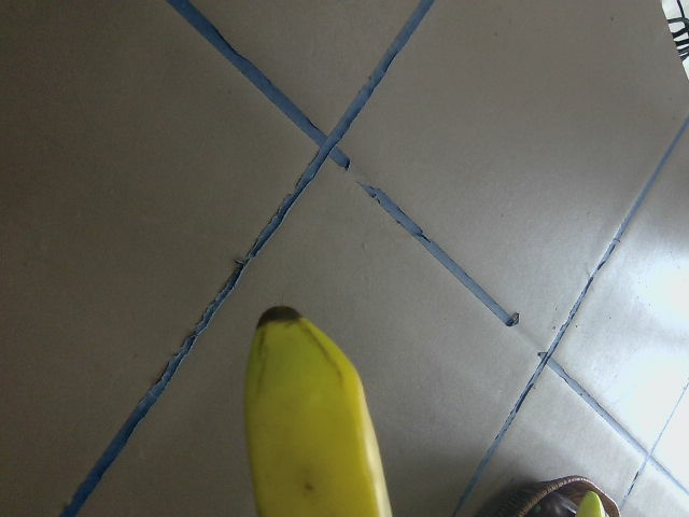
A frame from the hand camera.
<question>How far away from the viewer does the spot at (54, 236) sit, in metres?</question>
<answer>It's 0.300 m away.</answer>
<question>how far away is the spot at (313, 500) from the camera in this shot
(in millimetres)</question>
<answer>The depth is 131 mm.</answer>
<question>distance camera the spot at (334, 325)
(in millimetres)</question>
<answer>Looks like 425 mm.</answer>
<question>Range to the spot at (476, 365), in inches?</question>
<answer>21.1 in.</answer>
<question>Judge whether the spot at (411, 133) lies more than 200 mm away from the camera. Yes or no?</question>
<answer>Yes.</answer>
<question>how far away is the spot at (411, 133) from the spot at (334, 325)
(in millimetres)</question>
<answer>About 176 mm, straight-line.</answer>
